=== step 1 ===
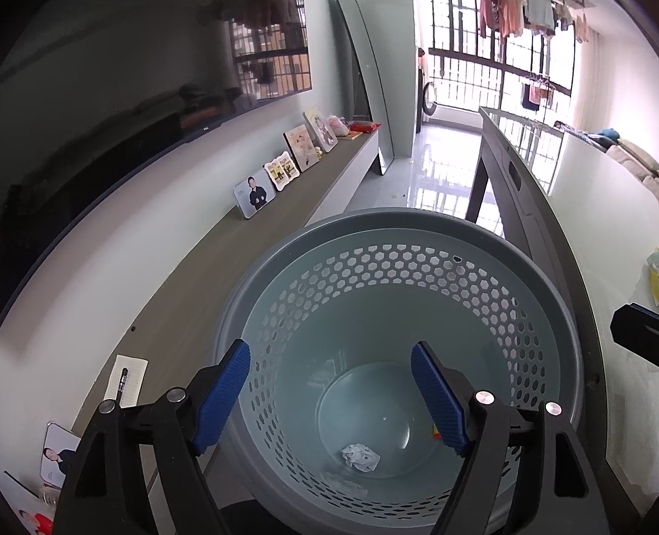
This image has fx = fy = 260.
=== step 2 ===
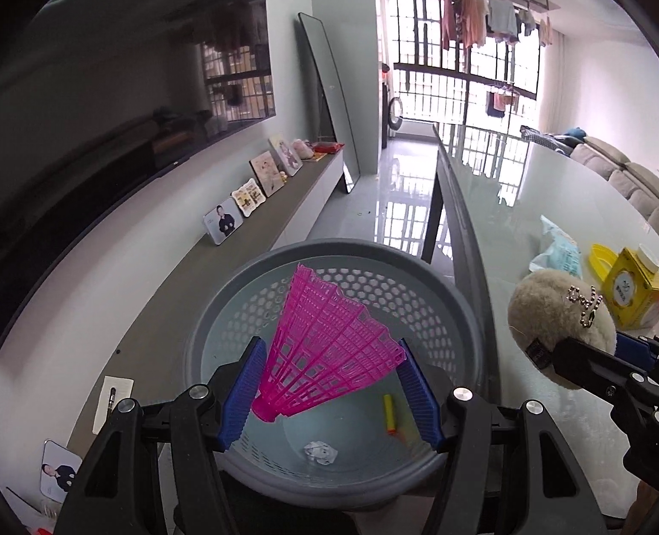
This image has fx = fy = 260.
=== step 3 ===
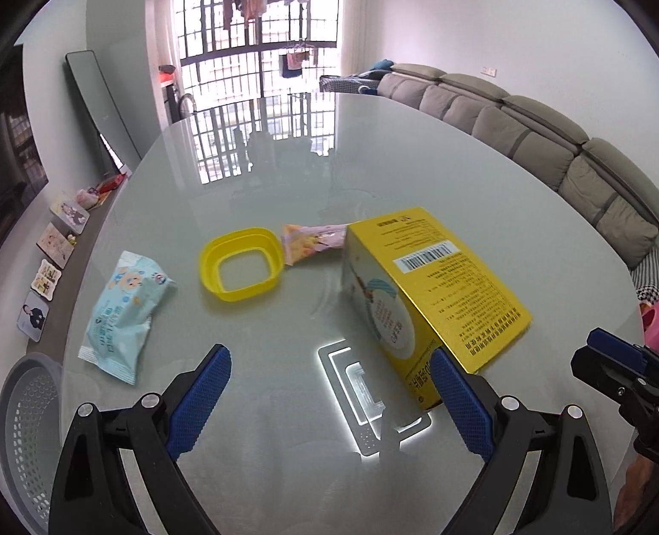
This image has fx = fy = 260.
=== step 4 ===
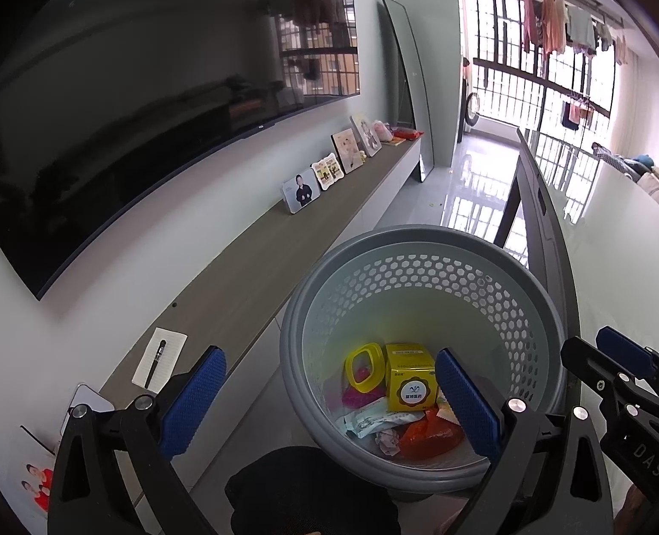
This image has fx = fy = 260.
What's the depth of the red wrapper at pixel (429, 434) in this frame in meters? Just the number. 0.254
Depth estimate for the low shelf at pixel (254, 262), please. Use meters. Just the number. 0.769
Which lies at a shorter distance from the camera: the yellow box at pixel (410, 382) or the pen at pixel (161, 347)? yellow box
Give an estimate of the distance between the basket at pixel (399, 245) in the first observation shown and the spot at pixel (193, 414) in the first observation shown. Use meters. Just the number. 0.234
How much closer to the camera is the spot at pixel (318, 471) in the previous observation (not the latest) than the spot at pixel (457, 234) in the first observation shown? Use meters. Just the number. 0.103
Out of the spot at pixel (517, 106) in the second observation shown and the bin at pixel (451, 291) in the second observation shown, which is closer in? bin at pixel (451, 291) in the second observation shown
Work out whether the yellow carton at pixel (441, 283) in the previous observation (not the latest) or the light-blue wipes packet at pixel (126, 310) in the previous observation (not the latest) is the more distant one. light-blue wipes packet
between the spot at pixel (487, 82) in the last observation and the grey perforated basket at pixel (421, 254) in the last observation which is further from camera spot at pixel (487, 82) in the last observation
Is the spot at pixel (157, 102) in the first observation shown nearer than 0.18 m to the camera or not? No
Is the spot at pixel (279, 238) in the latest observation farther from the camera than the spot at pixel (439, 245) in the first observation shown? Yes
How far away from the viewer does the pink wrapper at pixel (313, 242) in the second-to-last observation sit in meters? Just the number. 0.229
